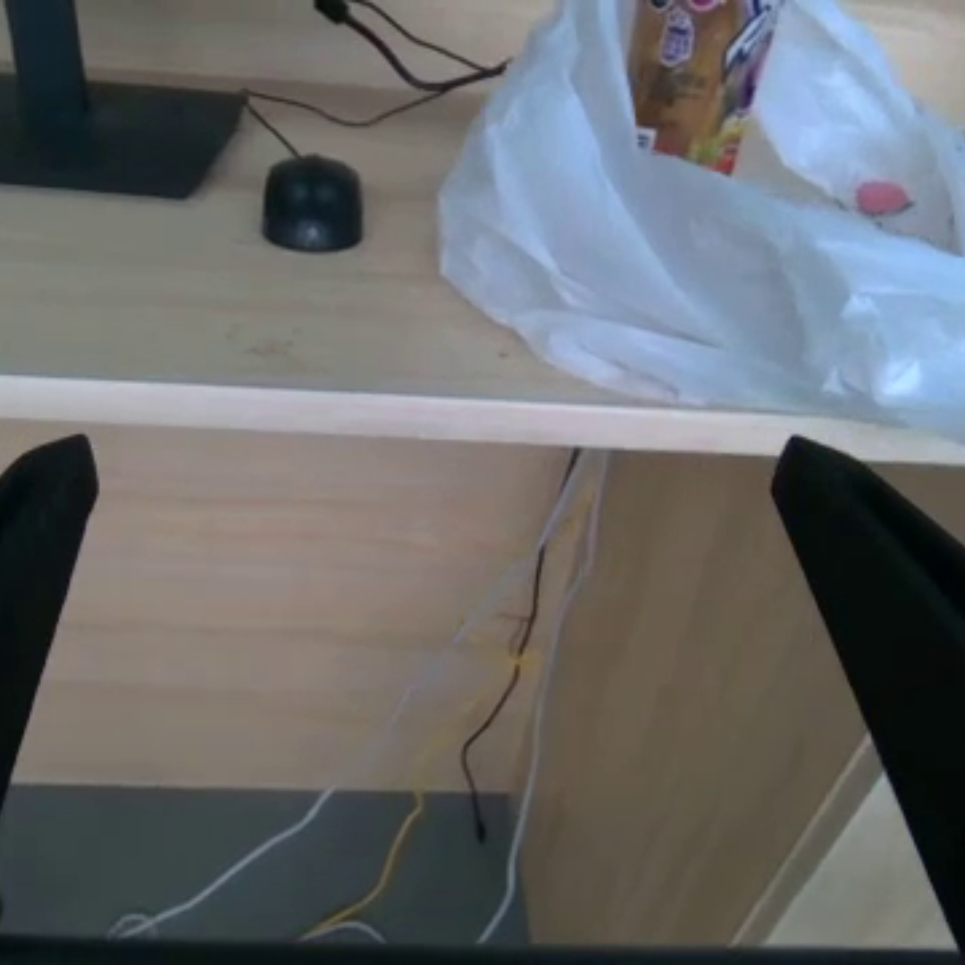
Scanning this image left to right, as in English, would you reach the mouse before or after the centre? Answer: before
Pushing it away from the image centre, which direction does the mouse go: left or right? Answer: left
